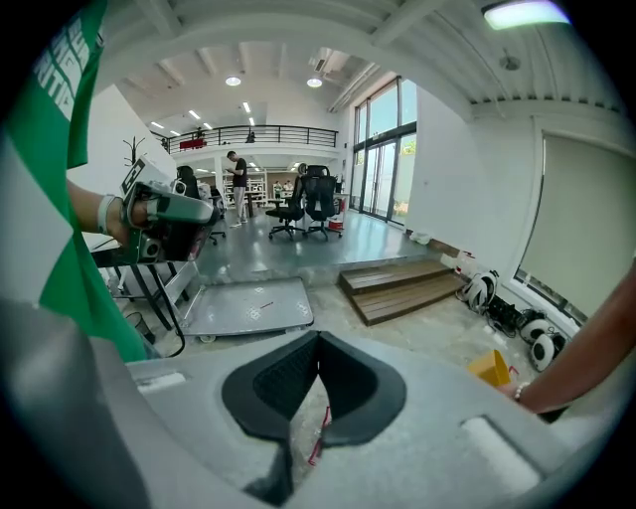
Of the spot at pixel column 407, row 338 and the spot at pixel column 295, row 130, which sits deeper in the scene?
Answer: The spot at pixel column 295, row 130
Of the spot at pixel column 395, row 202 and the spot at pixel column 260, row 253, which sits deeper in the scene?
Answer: The spot at pixel column 395, row 202
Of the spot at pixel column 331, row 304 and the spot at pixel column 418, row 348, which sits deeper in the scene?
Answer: The spot at pixel column 331, row 304
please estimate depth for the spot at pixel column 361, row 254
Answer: About 1.95 metres
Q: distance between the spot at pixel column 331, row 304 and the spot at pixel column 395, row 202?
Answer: About 3.67 metres
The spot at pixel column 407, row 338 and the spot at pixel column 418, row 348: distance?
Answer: About 0.12 metres
